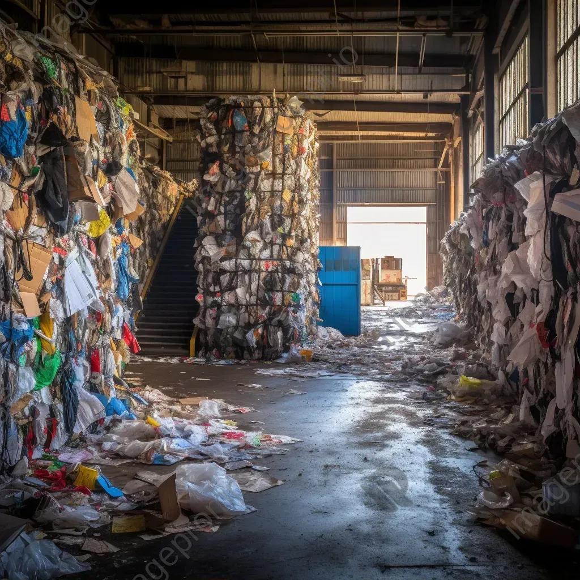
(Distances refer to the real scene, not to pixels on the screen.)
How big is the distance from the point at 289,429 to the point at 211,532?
1947 mm

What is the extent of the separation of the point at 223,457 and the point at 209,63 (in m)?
11.6

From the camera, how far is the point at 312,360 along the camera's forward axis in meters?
8.18

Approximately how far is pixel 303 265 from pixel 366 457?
5.36 m

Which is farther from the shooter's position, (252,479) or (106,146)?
(106,146)

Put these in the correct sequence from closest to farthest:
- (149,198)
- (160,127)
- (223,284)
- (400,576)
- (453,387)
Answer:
(400,576) → (453,387) → (223,284) → (149,198) → (160,127)

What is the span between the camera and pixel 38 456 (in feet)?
12.2

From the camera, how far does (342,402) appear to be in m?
5.53

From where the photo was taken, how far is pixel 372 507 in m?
2.95

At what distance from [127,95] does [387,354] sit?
9.49m

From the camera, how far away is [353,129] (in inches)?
691

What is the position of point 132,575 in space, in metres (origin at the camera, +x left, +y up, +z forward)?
(0.66, -1.19, 2.28)

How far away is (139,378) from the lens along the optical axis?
6.76 metres

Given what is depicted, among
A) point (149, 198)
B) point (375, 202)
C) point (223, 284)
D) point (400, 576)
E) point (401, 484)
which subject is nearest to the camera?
point (400, 576)

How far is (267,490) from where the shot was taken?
3225 mm

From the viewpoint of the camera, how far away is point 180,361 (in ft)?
26.8

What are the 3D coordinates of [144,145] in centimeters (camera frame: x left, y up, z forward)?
(433, 429, 1619)

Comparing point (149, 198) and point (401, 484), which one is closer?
point (401, 484)

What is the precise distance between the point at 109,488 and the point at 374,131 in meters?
16.4

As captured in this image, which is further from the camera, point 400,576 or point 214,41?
point 214,41

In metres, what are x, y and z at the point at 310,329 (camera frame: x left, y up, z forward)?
(-0.37, -0.72, 9.77)

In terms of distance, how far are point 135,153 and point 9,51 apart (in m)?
2.63

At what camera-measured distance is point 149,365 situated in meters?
7.75
